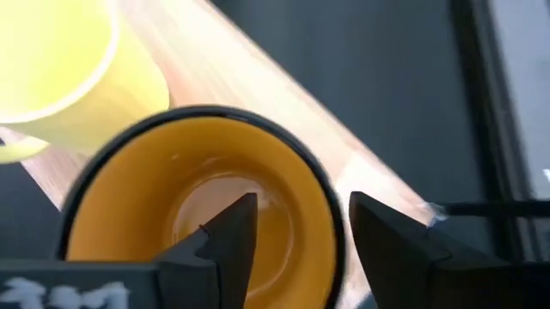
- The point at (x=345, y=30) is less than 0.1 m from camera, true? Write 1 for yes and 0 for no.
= 0
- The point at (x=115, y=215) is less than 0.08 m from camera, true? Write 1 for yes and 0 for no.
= 0
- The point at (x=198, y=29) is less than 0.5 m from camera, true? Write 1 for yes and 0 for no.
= 1
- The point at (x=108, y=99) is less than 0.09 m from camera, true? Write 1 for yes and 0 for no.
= 0
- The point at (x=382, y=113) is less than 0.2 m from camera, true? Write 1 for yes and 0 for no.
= 0
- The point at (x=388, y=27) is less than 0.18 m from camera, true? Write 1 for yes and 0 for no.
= 0
